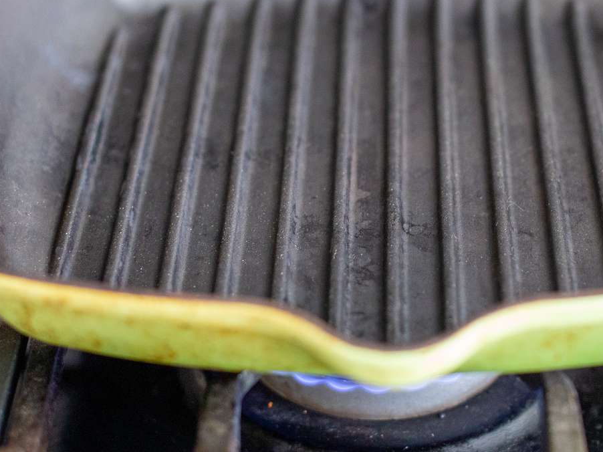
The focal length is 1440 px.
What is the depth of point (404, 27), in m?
0.554
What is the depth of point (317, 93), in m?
0.531
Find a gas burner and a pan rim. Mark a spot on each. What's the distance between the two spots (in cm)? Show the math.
Gas burner: pixel (377, 397), depth ≈ 44.1 cm
Pan rim: pixel (495, 317), depth ≈ 37.3 cm
Difference across the image ≈ 4.6 cm
Depth difference = 44.1 - 37.3 = 6.8 cm
Total distance = √(difference across the image² + depth difference²) = √(4.6² + 6.8²) = 8.2 cm
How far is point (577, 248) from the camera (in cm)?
46.7
